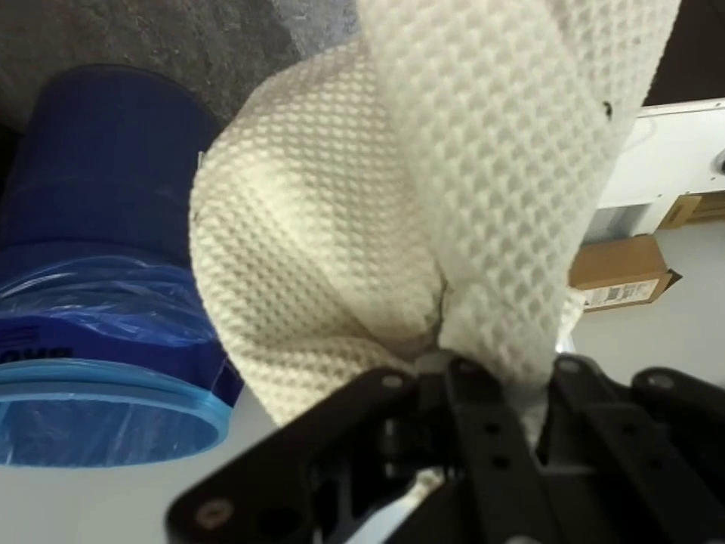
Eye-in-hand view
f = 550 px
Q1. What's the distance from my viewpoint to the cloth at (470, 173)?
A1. ~12.9 centimeters

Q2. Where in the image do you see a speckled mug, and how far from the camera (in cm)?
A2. I can't tell, because I don't see any speckled mug.

